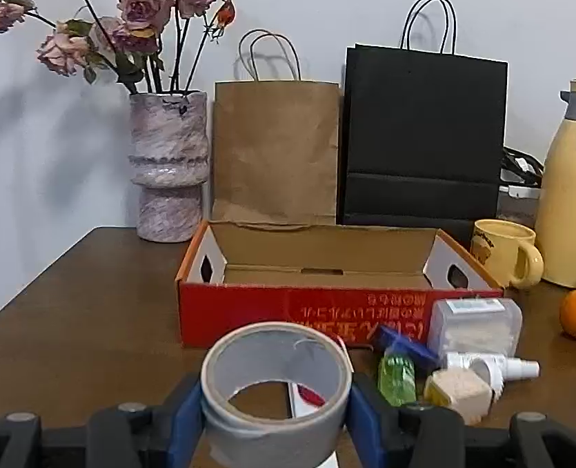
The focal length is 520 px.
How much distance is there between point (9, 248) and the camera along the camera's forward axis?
3.075 ft

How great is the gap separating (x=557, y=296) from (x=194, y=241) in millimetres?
505

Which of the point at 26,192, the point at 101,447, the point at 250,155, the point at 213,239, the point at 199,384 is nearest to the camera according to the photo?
the point at 101,447

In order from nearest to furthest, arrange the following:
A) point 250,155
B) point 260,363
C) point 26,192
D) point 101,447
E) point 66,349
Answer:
point 101,447 < point 260,363 < point 66,349 < point 250,155 < point 26,192

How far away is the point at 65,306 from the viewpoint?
567 millimetres

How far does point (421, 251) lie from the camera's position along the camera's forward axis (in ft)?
2.358

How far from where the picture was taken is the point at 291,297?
0.482 m

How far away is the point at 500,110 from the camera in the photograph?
2.459 ft

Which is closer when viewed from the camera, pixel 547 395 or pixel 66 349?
pixel 547 395

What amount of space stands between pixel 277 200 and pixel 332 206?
3.45 inches

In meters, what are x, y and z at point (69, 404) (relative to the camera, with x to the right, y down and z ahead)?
(-0.182, 0.140, 0.385)

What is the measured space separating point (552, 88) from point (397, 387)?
2.371ft

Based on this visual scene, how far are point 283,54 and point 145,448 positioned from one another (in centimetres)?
81.7

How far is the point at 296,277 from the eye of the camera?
687 mm

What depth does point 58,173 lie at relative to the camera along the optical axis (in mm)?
896

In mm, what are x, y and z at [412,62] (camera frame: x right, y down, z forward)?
(189, -262, 742)

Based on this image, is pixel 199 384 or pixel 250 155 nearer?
pixel 199 384

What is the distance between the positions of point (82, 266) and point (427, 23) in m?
0.684

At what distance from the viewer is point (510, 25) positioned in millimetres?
813

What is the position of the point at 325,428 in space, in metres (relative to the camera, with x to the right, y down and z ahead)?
(0.010, 0.051, 0.128)

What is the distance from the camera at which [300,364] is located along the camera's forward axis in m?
0.159

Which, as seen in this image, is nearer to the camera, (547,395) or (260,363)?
(260,363)

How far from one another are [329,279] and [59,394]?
39.0 cm
